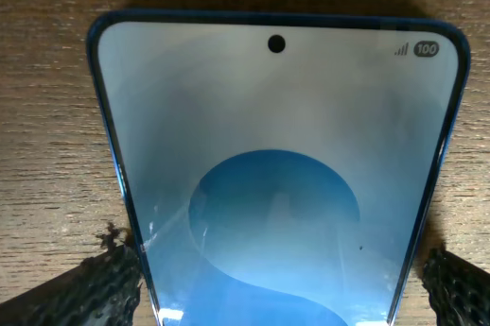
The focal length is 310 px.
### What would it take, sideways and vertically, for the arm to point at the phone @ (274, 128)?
0.002 meters to the left; 0.049 meters up.

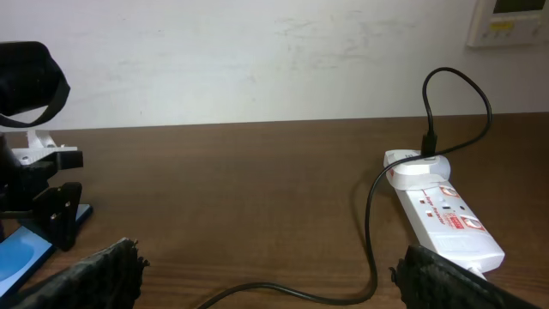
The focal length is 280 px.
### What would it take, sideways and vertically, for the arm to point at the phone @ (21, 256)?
0.288 meters to the left; 0.166 meters down.

